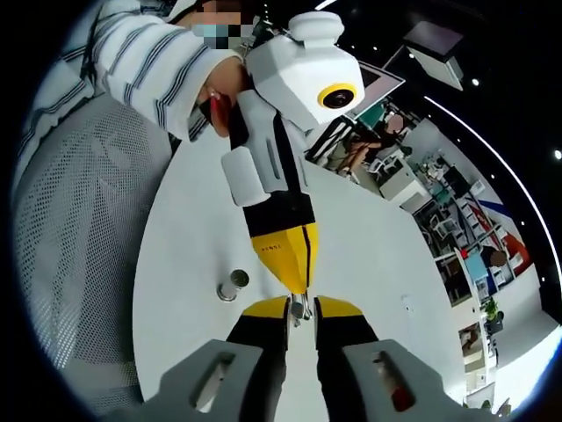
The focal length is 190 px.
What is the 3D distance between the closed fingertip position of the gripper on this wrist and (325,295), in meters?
0.191

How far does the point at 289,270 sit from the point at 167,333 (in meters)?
0.172

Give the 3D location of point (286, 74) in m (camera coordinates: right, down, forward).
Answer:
(-0.004, -0.076, 0.080)

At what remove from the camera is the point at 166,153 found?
27.2 cm

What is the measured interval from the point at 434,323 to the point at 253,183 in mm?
746

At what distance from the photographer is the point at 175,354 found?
12.8 centimetres

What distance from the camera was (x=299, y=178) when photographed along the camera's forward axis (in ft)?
0.431

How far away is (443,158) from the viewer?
3895 millimetres

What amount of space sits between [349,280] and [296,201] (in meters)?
0.283

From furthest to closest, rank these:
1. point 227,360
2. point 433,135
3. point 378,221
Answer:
point 433,135, point 378,221, point 227,360

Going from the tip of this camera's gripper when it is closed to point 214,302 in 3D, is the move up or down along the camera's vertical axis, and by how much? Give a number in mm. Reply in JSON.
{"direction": "down", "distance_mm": 45}

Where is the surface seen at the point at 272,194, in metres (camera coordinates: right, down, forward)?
(-0.011, -0.011, 0.097)

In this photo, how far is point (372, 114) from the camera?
1480mm

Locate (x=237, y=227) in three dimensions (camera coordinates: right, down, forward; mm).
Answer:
(-87, 19, 283)

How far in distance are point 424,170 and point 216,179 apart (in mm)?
4934

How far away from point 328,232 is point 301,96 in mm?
331

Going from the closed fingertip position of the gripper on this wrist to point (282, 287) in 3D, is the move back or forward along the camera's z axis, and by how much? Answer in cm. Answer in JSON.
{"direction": "forward", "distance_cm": 13.6}

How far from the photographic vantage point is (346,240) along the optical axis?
0.423 m

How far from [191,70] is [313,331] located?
0.332 metres

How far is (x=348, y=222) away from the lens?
1.559 feet

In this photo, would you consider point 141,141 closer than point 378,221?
Yes

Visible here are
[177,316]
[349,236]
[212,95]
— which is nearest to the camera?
[212,95]

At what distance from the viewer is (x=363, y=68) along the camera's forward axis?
54.8 cm

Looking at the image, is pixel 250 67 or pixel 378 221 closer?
pixel 250 67

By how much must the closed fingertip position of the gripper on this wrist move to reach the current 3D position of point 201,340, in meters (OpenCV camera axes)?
(-0.108, 0.080, 0.031)

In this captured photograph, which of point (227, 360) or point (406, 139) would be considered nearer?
point (227, 360)

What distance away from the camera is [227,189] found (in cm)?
31.7
